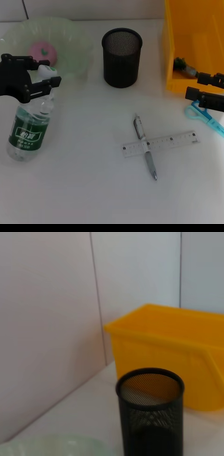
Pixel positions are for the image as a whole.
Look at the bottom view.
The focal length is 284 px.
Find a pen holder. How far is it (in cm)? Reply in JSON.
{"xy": [150, 418], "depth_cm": 31.9}
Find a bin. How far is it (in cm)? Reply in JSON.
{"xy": [183, 362], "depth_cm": 42.0}
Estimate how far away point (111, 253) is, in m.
0.552
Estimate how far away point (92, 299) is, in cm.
52.8
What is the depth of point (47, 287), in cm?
42.9
